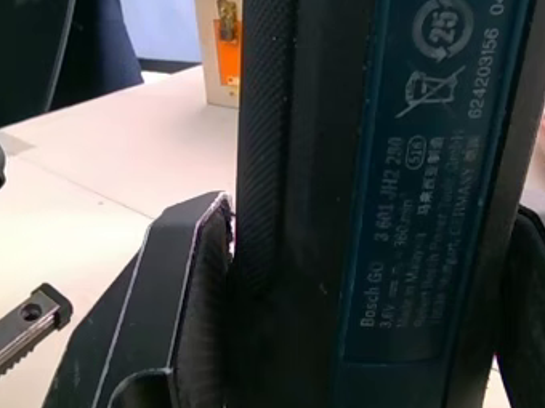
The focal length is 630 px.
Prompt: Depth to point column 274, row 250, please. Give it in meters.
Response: ~0.074 meters

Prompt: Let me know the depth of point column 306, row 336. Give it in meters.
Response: ~0.076 meters

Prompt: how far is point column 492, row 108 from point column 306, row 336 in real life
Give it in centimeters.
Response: ~3.4 centimeters

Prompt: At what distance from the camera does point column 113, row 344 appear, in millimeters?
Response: ~64 millimeters

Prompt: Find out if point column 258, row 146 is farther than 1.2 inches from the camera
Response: yes

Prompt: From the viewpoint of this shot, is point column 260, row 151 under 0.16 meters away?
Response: yes

